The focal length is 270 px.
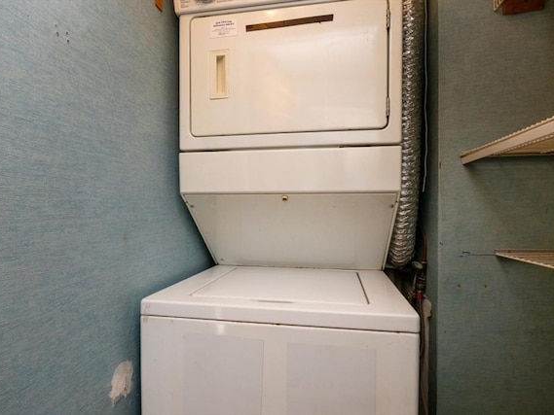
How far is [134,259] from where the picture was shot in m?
0.93

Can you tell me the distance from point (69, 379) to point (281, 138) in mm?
942

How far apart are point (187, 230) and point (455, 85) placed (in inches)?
48.2

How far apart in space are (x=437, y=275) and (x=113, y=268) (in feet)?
3.72

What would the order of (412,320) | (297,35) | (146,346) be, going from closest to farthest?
(412,320), (146,346), (297,35)

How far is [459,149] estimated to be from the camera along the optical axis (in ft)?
3.30

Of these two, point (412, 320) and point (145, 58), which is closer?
point (412, 320)

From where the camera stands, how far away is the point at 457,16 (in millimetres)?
1001

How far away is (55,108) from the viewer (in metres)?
0.69

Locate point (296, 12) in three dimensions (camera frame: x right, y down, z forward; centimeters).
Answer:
(7, -73, 102)

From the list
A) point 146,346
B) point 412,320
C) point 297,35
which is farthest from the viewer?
point 297,35

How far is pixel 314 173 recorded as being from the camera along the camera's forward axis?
1010 millimetres

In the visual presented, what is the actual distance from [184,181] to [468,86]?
1139 mm

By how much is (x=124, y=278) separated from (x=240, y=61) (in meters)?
0.88

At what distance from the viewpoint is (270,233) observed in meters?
1.19

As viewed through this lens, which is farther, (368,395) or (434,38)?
(434,38)

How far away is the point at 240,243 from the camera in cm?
124

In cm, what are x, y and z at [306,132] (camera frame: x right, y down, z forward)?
(11, -28, 101)

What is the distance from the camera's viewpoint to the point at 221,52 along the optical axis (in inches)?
42.1

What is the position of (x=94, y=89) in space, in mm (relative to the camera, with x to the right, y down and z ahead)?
(-524, -340, 798)

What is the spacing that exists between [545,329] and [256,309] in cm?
103

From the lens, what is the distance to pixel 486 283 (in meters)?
0.99

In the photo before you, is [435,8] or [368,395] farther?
[435,8]
